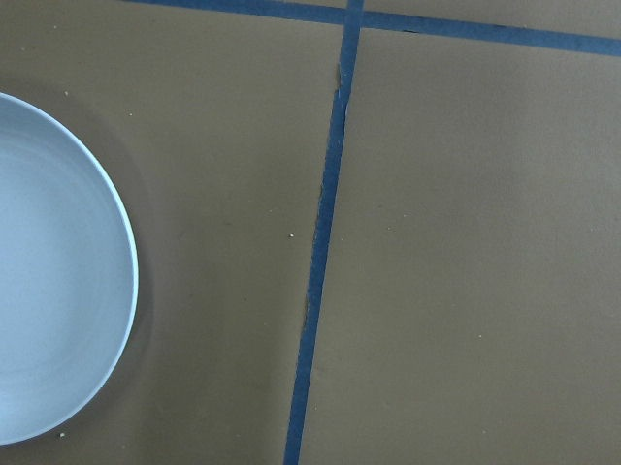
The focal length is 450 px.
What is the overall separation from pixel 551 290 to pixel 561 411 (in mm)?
80

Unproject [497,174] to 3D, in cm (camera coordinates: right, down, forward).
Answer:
(11.6, -3.5, 28.1)

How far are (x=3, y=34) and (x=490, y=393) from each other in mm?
396

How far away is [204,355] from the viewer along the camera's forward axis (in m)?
0.30

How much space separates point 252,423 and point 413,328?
0.13 metres

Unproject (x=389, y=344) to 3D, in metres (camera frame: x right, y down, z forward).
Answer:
(0.051, 0.074, 0.293)

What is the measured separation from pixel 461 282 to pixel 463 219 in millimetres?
40

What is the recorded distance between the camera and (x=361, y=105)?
0.926ft

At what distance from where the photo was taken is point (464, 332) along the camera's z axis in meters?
0.29

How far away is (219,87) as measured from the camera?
28.7 cm

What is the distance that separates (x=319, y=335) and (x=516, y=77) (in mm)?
205

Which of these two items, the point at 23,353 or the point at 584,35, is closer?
the point at 584,35

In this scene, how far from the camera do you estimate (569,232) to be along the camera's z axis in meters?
0.28

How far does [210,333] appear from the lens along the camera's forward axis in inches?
11.80

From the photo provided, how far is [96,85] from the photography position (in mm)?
292

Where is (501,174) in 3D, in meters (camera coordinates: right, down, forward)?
(0.118, -0.035, 0.281)

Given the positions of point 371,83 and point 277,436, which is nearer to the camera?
point 371,83

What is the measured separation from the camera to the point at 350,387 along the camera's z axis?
0.973ft

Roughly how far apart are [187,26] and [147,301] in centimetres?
18.1

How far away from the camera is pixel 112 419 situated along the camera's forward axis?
309 millimetres
